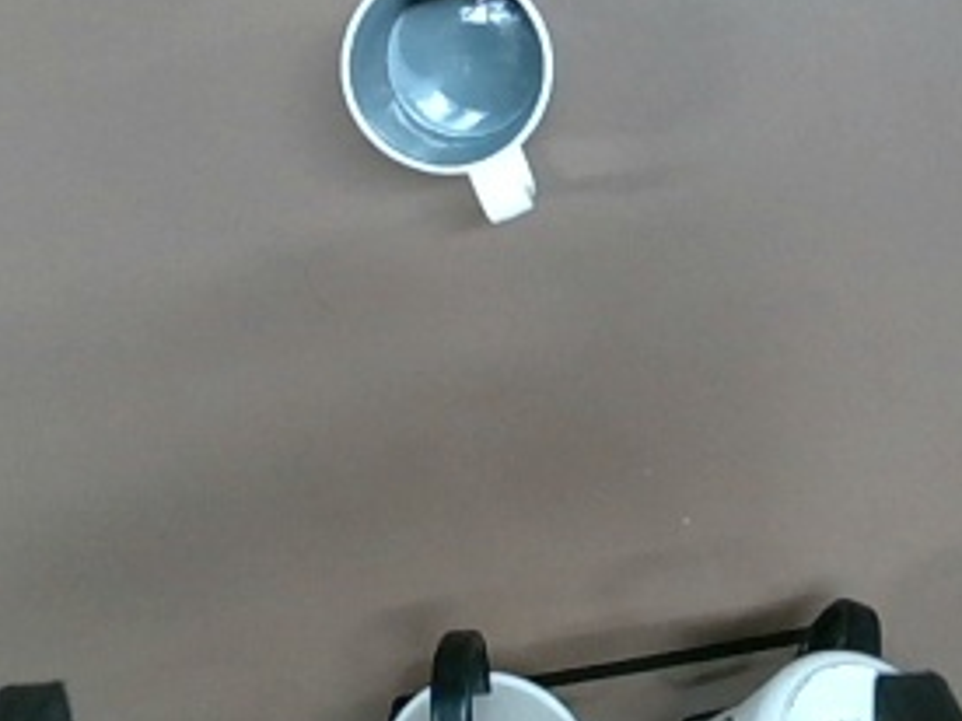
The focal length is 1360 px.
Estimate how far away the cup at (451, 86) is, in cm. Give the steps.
Real size ≈ 9.0 cm
Edge pixels: (342, 70), (546, 101)
Apparent size = √((546 − 342)² + (101 − 70)²) = 206 px
Depth = focal length × real size ÷ apparent size = 1360 × 9.0 ÷ 206 = 59.4 cm
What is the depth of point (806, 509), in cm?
64.7
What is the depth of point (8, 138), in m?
0.631
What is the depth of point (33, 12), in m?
0.622
